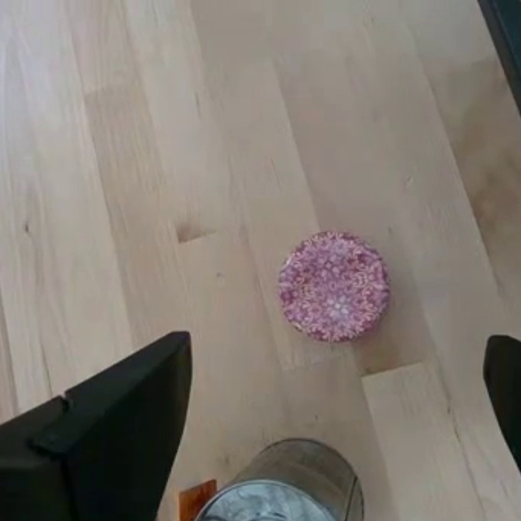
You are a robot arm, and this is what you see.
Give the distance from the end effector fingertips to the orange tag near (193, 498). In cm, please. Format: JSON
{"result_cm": 17.0}

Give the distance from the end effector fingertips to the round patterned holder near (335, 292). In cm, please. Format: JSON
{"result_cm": 16.4}

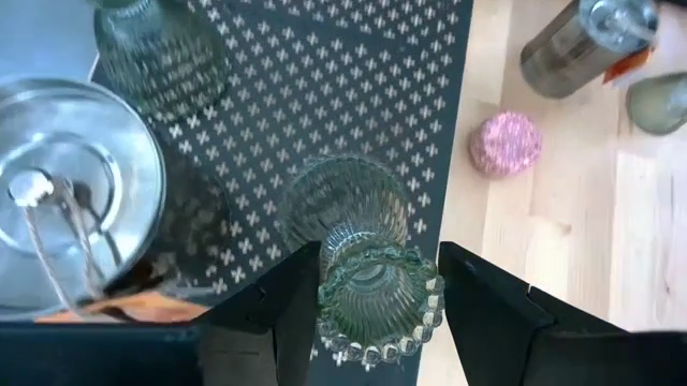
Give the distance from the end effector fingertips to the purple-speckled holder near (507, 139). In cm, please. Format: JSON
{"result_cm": 27.3}

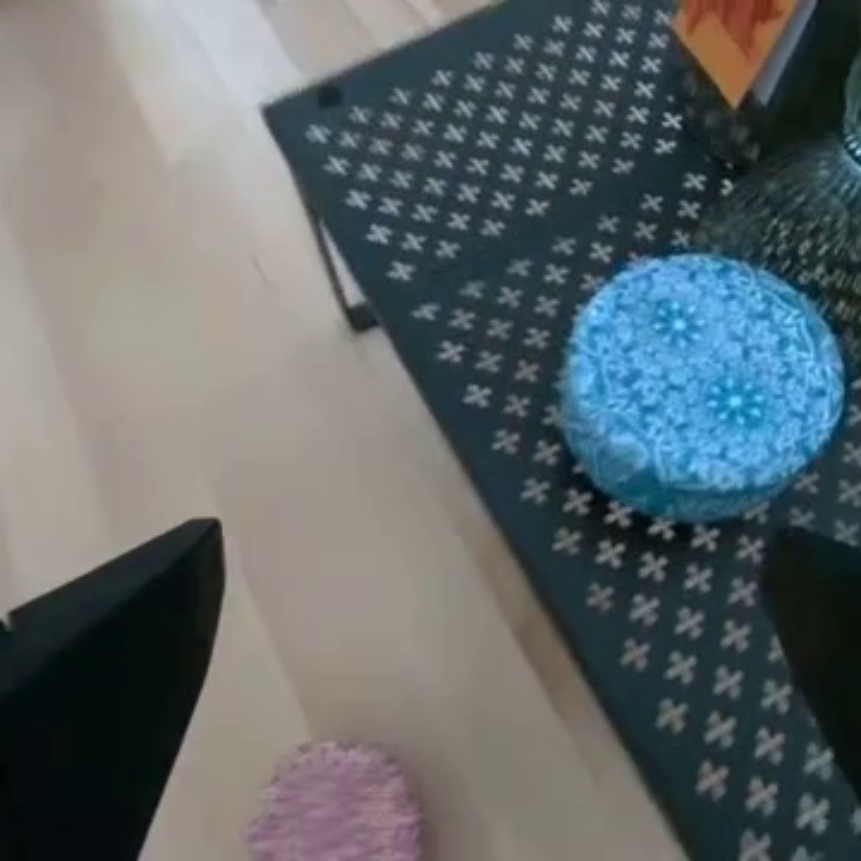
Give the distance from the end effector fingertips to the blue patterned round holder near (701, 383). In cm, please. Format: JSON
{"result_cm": 9.0}

